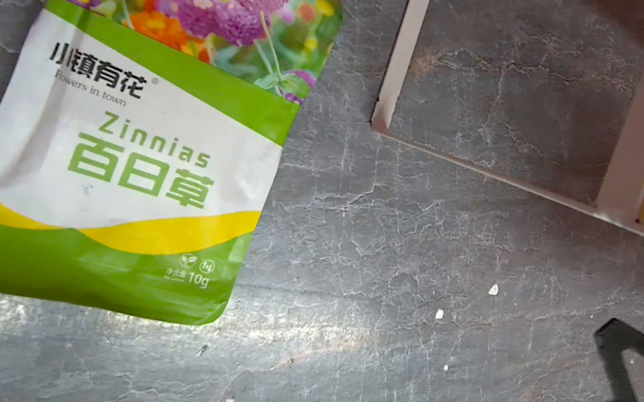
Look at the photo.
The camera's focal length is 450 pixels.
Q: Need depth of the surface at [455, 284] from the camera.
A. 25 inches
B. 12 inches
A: B.
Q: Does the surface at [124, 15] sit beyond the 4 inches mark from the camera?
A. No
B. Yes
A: B.
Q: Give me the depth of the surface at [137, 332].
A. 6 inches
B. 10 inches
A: B.
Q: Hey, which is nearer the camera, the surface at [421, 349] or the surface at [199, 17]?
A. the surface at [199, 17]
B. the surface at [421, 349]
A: A.
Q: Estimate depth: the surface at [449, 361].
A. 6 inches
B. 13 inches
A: B.
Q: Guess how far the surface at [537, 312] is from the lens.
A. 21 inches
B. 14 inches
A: B.
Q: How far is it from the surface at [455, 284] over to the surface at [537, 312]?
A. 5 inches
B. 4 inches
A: B.
